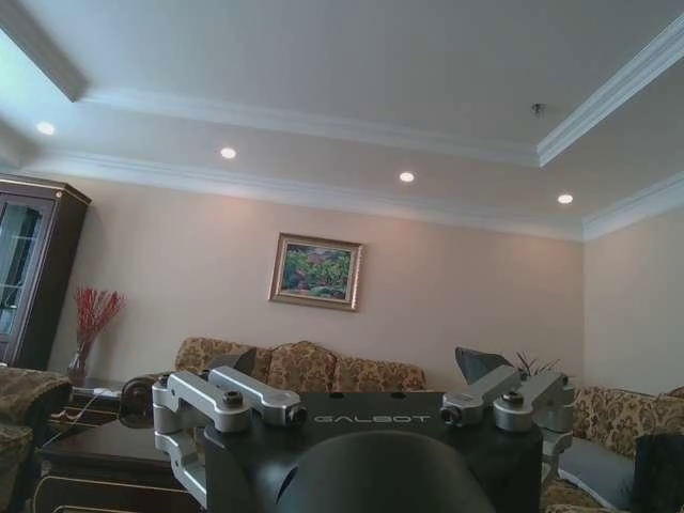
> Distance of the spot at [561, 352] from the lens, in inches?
152 in
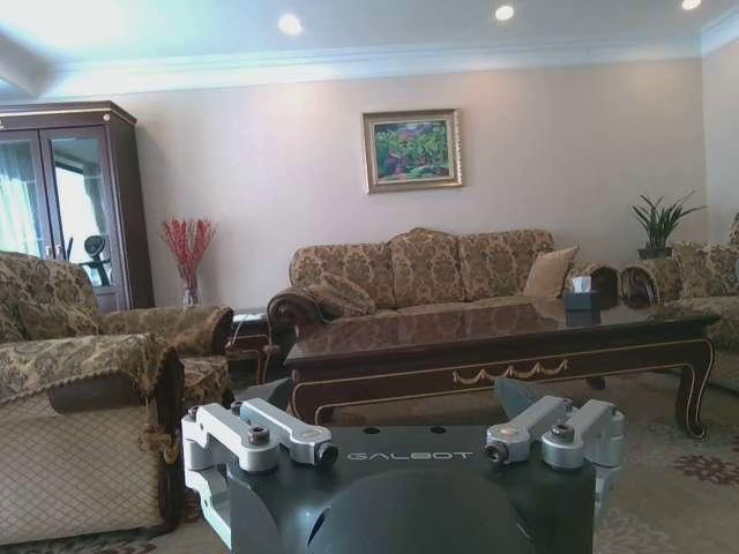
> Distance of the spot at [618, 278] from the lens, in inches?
116 in
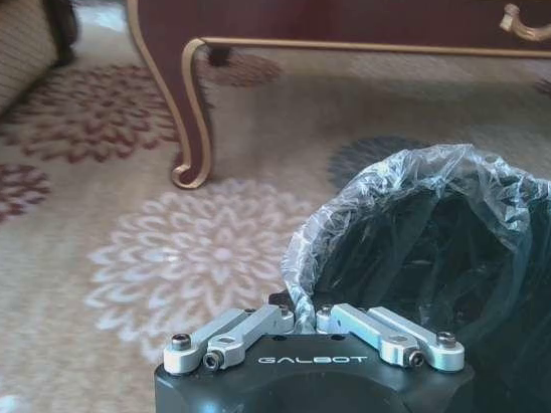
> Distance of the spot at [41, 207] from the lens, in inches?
31 in
